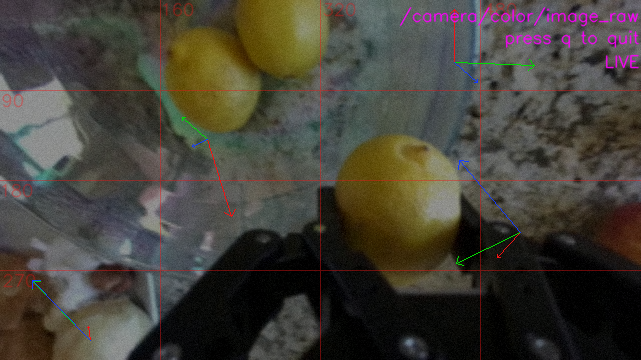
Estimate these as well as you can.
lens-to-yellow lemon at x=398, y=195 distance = 129 mm
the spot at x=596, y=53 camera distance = 268 mm
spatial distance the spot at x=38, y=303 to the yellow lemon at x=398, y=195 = 435 mm
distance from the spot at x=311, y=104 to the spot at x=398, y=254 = 190 mm
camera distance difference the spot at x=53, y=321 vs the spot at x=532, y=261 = 272 mm
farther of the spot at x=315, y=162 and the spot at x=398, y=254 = the spot at x=315, y=162
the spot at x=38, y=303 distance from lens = 388 mm
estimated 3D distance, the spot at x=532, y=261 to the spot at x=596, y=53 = 248 mm
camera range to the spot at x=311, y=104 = 296 mm
